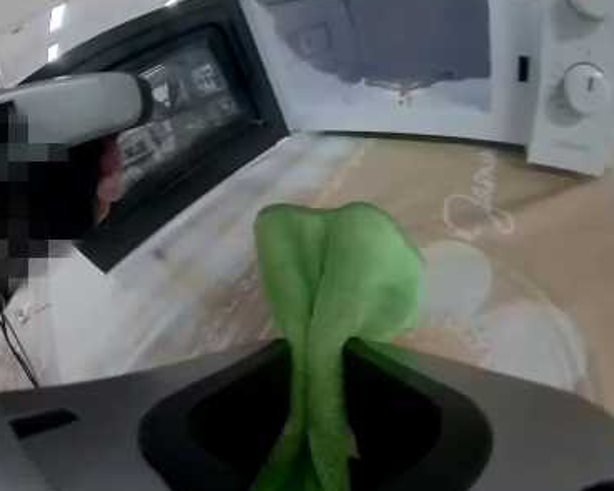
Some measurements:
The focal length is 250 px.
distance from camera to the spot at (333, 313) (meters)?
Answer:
Roughly 0.104 meters.
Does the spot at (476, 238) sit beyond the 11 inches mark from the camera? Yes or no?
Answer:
No.
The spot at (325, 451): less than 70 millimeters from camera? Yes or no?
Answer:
No.
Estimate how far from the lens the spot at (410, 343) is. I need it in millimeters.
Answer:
Roughly 146 millimeters.
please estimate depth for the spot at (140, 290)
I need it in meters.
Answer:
Roughly 0.264 meters.
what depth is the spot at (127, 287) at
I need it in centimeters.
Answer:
Roughly 27.5 centimeters.
